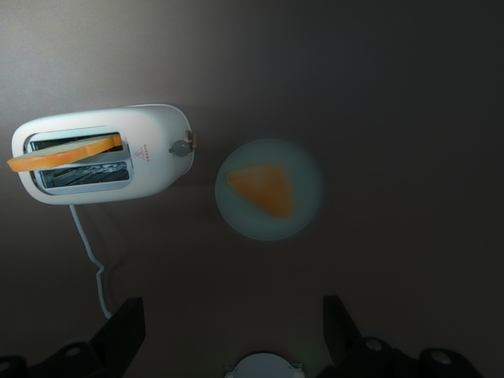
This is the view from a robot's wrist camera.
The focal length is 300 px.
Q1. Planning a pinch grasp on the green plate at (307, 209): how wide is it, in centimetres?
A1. 20.3 cm

